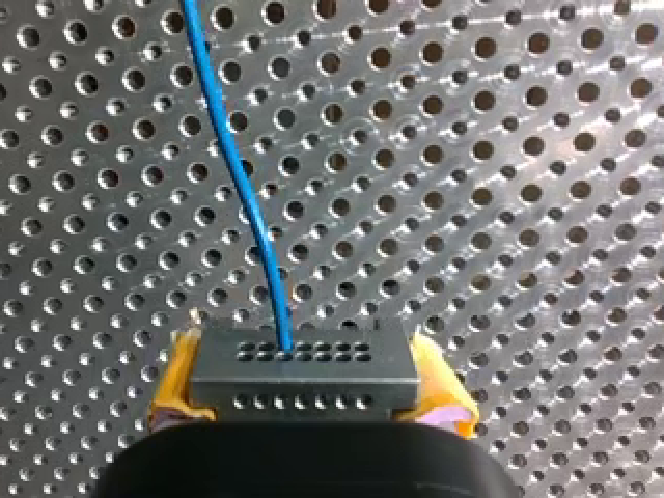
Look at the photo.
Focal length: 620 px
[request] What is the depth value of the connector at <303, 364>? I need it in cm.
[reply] approximately 11.3 cm
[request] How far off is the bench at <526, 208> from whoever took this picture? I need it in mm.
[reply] approximately 273 mm
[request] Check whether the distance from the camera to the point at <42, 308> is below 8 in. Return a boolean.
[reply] false
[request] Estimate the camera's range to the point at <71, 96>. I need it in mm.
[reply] approximately 257 mm
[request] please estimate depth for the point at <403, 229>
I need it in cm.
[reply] approximately 27.7 cm
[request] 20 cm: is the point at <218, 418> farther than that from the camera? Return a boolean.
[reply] false
